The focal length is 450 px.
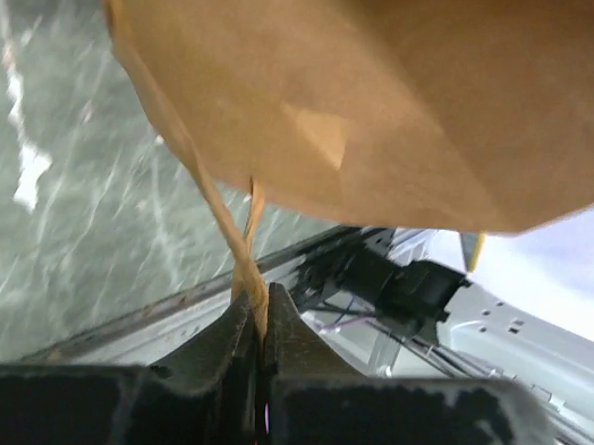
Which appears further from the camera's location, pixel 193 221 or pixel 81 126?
pixel 193 221

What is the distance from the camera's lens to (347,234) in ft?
1.738

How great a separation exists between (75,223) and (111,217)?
0.024m

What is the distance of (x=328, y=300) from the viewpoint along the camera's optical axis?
55.4 cm

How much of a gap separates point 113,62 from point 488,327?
0.429m

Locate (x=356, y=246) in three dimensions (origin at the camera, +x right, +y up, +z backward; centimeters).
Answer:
(7.2, -2.9, -54.3)

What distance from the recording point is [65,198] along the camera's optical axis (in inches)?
10.12

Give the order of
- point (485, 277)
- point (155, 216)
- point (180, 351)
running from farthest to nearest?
point (485, 277) > point (155, 216) > point (180, 351)

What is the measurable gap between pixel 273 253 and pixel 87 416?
41.5cm

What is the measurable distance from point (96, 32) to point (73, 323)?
0.188 meters

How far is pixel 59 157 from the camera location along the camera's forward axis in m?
0.245

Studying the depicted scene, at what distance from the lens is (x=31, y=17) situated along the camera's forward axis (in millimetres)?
208

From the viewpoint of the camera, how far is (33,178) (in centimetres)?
23.8

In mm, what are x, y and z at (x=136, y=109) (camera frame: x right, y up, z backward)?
(-98, 69, -269)

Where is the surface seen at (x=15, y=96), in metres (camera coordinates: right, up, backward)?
(-0.140, 0.062, -0.216)

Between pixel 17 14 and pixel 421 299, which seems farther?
pixel 421 299

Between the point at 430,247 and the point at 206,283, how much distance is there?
0.493 m

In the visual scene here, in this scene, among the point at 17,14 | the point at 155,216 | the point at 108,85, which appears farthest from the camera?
the point at 155,216

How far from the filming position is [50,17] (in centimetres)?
21.4

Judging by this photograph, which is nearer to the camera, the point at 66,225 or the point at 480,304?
the point at 66,225

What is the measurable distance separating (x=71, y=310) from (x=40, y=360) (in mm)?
40

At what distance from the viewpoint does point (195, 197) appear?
1.098 ft

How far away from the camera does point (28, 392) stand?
32 mm
